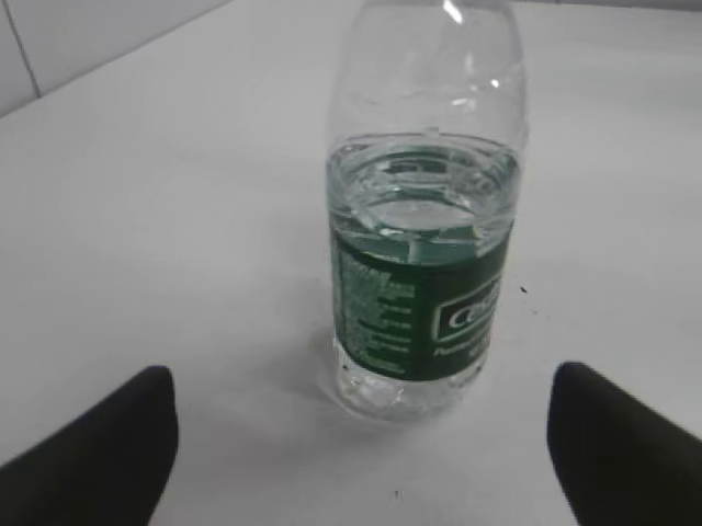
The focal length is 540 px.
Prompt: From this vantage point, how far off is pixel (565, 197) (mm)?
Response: 309 mm.

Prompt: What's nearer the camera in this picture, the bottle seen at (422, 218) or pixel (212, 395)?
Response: The bottle seen at (422, 218).

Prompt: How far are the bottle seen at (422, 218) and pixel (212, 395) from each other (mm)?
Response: 114 mm.

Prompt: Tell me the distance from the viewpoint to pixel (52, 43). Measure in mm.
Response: 448 mm.

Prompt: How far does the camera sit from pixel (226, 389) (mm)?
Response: 211 mm.

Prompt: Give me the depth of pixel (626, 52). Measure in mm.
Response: 480 mm.

